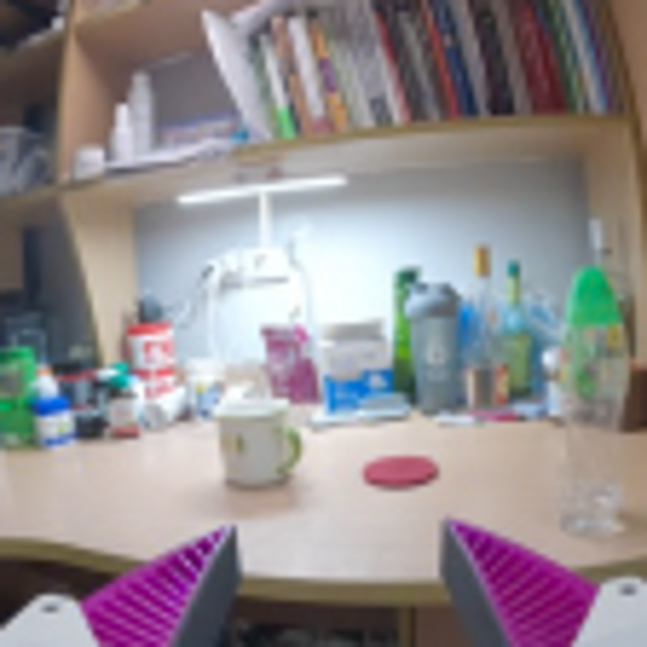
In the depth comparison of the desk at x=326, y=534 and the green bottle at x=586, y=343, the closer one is the green bottle.
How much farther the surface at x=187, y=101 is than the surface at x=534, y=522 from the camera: 69.8 cm.
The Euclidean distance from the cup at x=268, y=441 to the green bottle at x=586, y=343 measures 36.7 cm.
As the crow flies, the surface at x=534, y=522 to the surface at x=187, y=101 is 113.4 cm.
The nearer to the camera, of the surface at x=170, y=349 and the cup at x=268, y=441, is the cup at x=268, y=441.
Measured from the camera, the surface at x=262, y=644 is 117.9 cm away.
